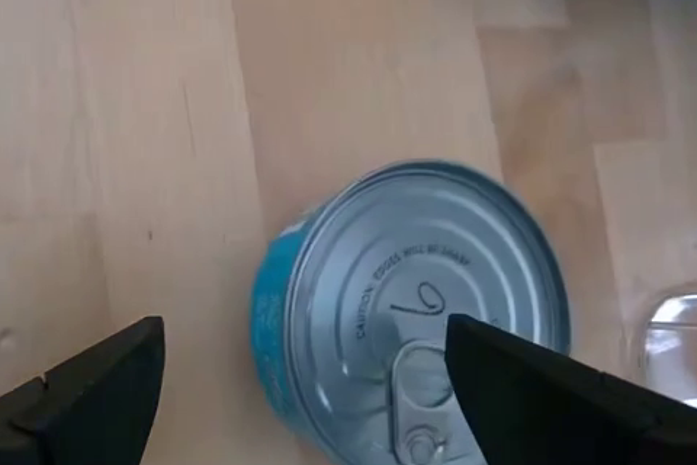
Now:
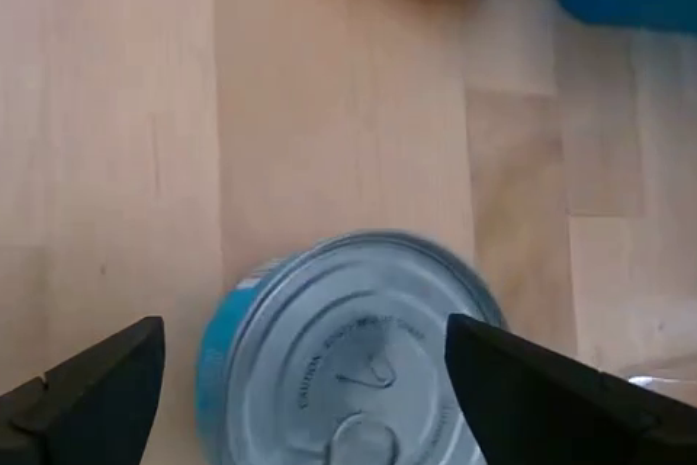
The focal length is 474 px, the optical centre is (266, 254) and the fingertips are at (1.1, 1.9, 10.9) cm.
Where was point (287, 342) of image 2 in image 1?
[339, 278]
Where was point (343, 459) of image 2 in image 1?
[405, 385]
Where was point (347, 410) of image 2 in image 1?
[403, 337]
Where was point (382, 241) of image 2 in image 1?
[415, 174]
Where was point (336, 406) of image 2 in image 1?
[392, 334]
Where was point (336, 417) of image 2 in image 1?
[393, 345]
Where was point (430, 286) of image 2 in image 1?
[468, 213]
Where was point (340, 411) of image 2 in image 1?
[397, 339]
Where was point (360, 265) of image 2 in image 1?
[398, 198]
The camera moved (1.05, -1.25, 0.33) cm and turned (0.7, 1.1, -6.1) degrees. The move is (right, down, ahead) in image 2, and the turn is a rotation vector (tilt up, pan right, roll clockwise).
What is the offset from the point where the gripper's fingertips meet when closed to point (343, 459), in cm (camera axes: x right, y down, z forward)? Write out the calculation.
Match in image 1: (405, 385)
Lens distortion: small
Without the rotation = (405, 385) rotated by (-0.7, -1.1, 6.1) degrees = (381, 404)
Parallax in y = 404 - 459 = -55 px
Pixels from centre = 404 - 254 = 150 px
Depth = (focal length · move down - pixels from centre · move ahead) / parallax = (474 · (-1.25) - 150 · 0.33) / (-55) = (-592.5 - 49.5) / (-55) = -642 / (-55) = 11.7 cm
Right of the camera = (x - centre x) · depth / focal length = (343 - 266) · 11.7 / 474 = 1.9 cm
Down from the camera = (y - centre y) · depth / focal length = (459 - 254) · 11.7 / 474 = 5.1 cm
From the fingertips = (right, down, depth) - fingertips = (1.9, 5.1, 11.7) - (1.1, 1.9, 10.9) = (0.8, 3.2, 0.8) cm
Would the fingertips close on that exact spot? no
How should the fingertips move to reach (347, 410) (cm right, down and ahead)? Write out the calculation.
Match in image 1: (403, 337)
Lens distortion: small
Without the rotation = (403, 337) rotated by (-0.7, -1.1, 6.1) degrees = (384, 356)
Parallax in y = 356 - 410 = -54 px
Pixels from centre = 356 - 254 = 102 px
Depth = (focal length · move down - pixels from centre · move ahead) / parallax = (474 · (-1.25) - 102 · 0.33) / (-54) = (-592.5 - 33.66) / (-54) = -626.16 / (-54) = 11.6 cm
Right of the camera = (x - centre x) · depth / focal length = (347 - 266) · 11.6 / 474 = 2.0 cm
Down from the camera = (y - centre y) · depth / focal length = (410 - 254) · 11.6 / 474 = 3.8 cm
From the fingertips = (right, down, depth) - fingertips = (2.0, 3.8, 11.6) - (1.1, 1.9, 10.9) = (0.9, 1.9, 0.7) cm
Would the fingertips close on that exact spot? no
